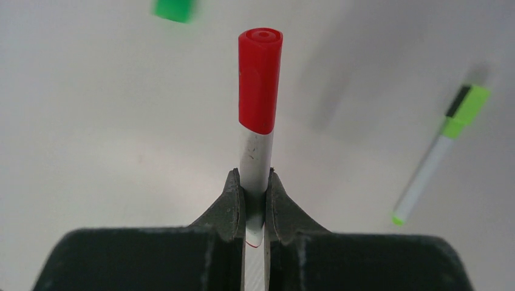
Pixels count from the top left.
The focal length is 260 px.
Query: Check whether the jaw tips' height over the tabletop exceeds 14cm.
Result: no
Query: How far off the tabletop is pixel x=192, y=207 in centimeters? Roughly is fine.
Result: 0cm
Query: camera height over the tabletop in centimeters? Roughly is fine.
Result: 20cm
